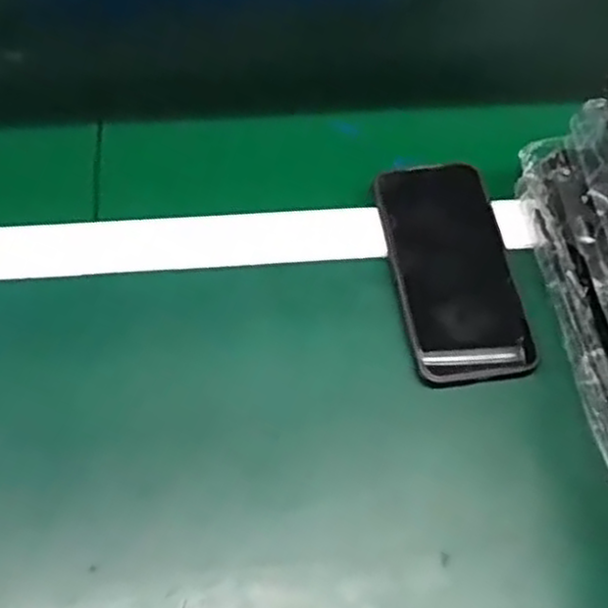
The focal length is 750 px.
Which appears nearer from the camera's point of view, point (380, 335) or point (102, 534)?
point (102, 534)

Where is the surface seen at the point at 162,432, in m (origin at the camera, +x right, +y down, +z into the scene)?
(-0.084, 0.076, 0.445)

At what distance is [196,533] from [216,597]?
0.04 m

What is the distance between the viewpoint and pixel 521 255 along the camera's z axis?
0.51m

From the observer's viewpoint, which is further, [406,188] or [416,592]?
[406,188]

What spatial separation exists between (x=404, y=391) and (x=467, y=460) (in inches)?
2.13

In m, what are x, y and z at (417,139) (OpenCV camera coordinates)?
(0.089, -0.129, 0.588)

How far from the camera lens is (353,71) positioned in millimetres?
1152

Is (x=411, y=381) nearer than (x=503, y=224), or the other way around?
(x=411, y=381)

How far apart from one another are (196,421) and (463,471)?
0.524 feet

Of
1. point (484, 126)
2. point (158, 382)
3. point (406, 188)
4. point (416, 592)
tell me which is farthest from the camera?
point (484, 126)

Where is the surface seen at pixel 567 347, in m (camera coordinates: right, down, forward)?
(0.167, 0.028, 0.478)

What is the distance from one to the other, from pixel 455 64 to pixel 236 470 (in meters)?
0.99

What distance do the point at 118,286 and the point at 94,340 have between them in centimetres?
4.2

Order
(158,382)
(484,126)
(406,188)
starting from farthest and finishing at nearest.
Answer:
(484,126)
(406,188)
(158,382)

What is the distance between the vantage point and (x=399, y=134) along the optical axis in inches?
23.10

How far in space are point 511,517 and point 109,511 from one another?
0.750 ft

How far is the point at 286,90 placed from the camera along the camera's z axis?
3.797 feet

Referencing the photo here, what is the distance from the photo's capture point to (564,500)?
17.23 inches

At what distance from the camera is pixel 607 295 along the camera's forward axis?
437 millimetres

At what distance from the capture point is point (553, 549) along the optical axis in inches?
16.81

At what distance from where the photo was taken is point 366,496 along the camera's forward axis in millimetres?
433

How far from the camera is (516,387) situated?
0.47 m
